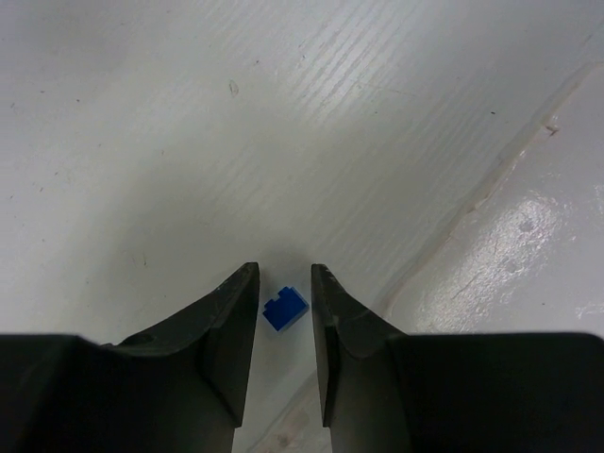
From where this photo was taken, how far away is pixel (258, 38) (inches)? 6.4 in
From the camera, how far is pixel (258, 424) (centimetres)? 15.3 cm
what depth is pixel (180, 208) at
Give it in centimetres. 16.0 cm
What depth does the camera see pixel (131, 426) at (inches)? 1.8 in
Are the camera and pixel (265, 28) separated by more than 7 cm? Yes
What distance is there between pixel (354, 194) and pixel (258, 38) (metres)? 0.082 m
